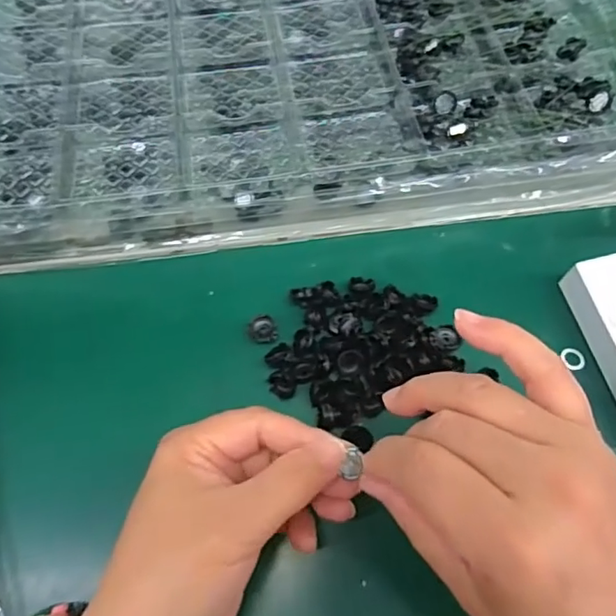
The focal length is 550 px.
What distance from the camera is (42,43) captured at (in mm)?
378

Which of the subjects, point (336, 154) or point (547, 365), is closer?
point (547, 365)

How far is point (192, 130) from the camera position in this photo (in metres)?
0.345

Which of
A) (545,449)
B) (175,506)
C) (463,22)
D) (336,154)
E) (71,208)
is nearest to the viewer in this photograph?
(545,449)

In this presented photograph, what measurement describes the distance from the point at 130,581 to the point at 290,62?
0.324m

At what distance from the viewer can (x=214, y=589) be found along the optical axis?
204mm

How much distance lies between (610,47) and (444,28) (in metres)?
0.107

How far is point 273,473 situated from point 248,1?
1.180 ft

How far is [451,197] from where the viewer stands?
350 millimetres

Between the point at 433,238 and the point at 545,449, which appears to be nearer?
the point at 545,449

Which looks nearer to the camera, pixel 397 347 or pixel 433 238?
pixel 397 347

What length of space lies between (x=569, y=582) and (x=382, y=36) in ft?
1.148

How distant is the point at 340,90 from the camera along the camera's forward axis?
0.363 metres

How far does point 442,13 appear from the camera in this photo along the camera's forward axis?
0.382 metres

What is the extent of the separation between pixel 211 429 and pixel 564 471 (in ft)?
0.439

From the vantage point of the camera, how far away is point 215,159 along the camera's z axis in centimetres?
33.4

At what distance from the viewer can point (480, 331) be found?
0.693 feet

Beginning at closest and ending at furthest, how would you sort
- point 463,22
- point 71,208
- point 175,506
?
1. point 175,506
2. point 71,208
3. point 463,22

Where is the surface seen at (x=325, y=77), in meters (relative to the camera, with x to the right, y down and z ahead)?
(0.012, -0.159, 0.368)

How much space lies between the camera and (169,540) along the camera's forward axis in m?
0.204

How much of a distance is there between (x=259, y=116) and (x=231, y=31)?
0.089 metres

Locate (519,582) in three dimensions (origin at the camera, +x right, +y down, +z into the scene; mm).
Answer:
(60, 78, 167)

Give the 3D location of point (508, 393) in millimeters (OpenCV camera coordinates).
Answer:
(71, 30, 200)
